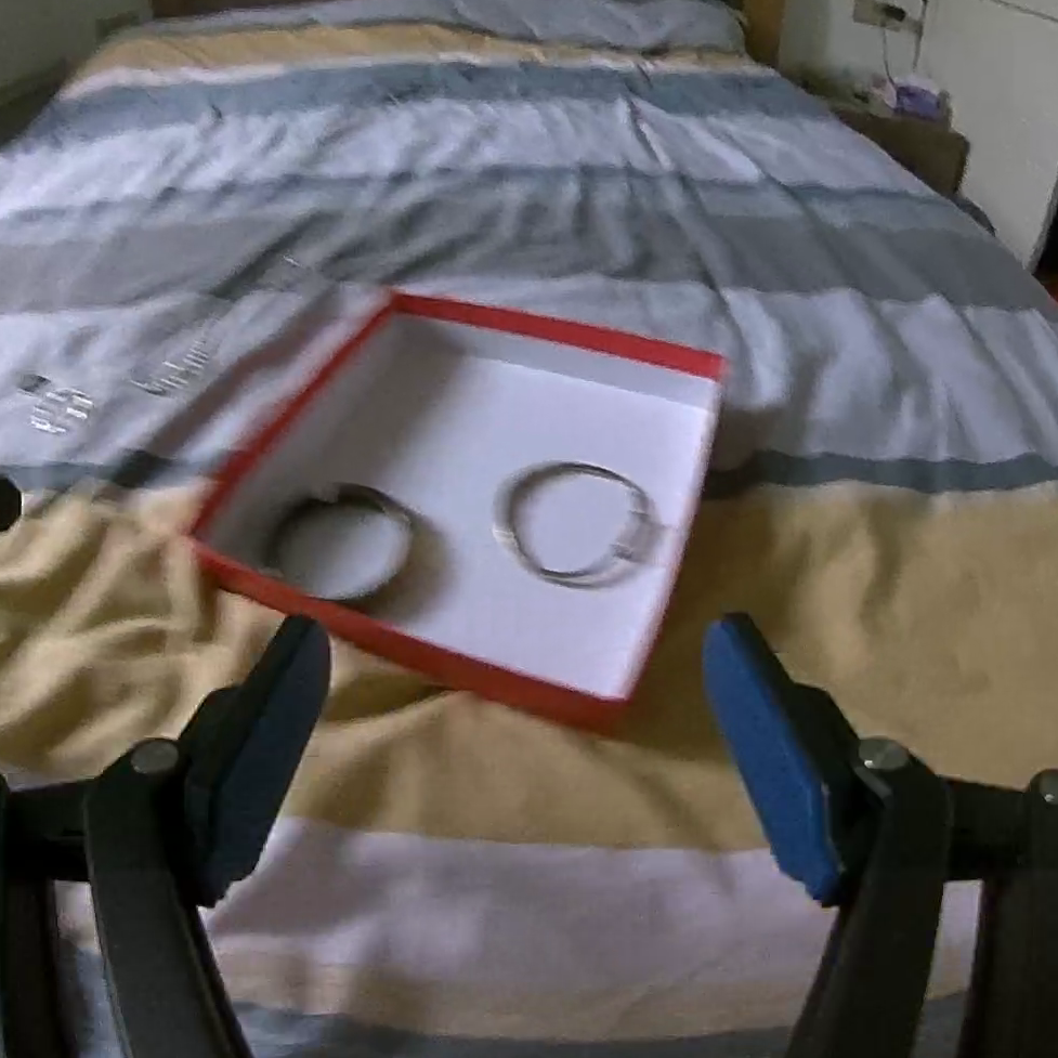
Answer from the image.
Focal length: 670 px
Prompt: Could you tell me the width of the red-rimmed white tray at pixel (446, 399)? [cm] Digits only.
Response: 21.7

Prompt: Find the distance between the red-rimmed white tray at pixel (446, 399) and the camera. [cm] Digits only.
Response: 38.0

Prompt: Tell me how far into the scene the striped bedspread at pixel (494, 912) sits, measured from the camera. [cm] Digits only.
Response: 18.0

